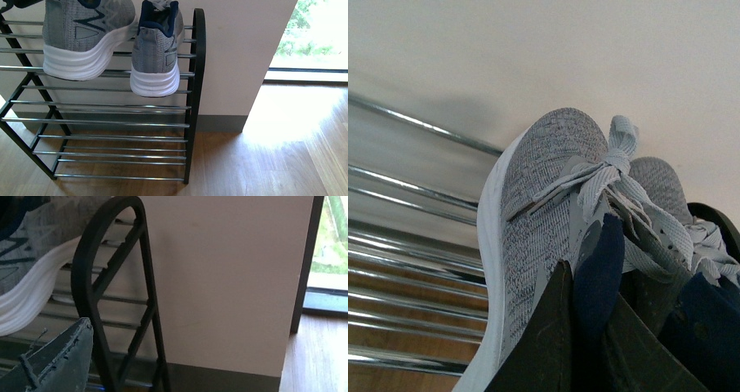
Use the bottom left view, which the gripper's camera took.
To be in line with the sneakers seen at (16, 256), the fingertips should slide 7.2 inches left.
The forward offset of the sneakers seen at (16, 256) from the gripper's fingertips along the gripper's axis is 7.7 inches.
